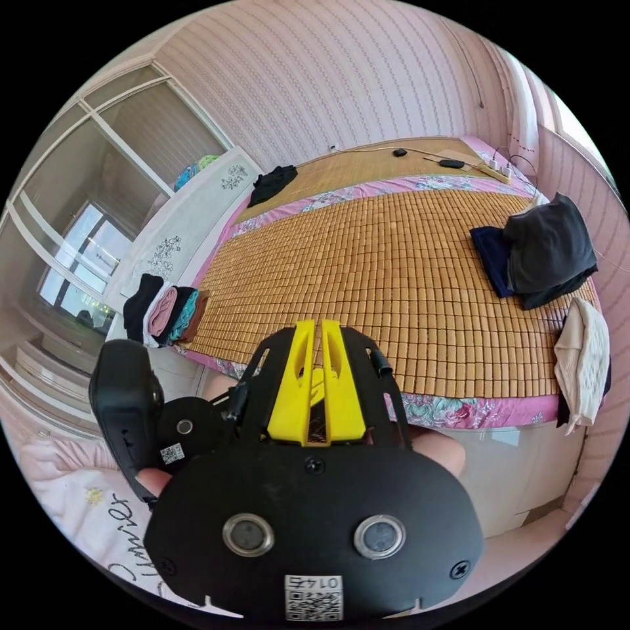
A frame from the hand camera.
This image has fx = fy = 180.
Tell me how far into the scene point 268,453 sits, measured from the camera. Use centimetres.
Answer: I'd say 4.7 centimetres.
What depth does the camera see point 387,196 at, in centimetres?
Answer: Around 75.7 centimetres.
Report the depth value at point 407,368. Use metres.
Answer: It's roughly 0.434 metres from the lens.
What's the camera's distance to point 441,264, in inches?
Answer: Close to 19.8 inches.
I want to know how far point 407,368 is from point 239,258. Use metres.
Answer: I'd say 1.079 metres.
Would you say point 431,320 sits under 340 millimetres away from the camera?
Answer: no
